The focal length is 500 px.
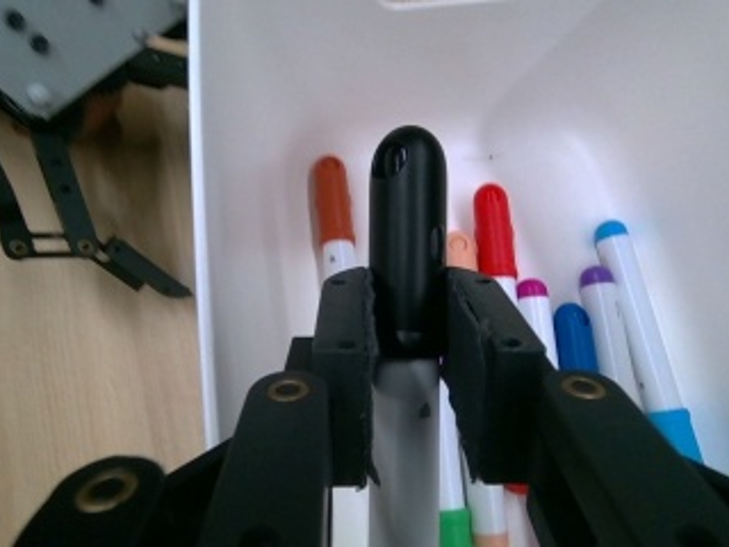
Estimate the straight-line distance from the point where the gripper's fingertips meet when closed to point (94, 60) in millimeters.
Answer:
114

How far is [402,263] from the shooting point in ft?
0.34

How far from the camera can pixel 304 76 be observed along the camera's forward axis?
19.8 centimetres

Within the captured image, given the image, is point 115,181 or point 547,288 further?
point 115,181

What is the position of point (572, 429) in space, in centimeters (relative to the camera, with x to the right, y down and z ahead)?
(2.6, 1.9, 6.1)

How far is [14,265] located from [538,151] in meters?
0.27

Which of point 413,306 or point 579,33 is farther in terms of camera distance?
point 579,33

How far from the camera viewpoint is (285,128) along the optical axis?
214mm

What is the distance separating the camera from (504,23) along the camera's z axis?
0.20 metres

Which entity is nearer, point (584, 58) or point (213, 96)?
point (213, 96)

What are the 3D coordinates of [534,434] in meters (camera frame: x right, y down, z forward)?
(0.026, 0.024, 0.075)

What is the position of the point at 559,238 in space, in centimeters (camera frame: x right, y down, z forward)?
(9.6, -1.7, 24.4)

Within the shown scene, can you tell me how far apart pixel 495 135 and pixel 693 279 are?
0.11 m

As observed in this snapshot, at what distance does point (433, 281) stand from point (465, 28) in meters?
0.14

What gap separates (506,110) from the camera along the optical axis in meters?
0.24

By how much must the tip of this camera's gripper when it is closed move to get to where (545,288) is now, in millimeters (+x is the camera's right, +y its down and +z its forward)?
(71, 0, 108)

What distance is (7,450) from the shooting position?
0.22m

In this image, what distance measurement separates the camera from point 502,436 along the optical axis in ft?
0.25

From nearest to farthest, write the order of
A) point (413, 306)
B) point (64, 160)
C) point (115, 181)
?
point (413, 306) < point (64, 160) < point (115, 181)

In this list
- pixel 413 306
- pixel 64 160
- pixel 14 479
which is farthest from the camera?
pixel 14 479

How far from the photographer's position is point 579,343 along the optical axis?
0.699ft

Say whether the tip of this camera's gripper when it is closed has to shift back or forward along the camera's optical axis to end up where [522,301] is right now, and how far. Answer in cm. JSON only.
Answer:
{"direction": "forward", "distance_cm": 10.5}

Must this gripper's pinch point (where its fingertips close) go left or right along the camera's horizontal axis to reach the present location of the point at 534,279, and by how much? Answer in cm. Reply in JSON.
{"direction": "right", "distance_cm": 6.7}

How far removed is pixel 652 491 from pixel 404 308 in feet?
0.19

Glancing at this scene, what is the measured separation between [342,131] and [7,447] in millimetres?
207

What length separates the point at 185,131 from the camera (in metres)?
0.27
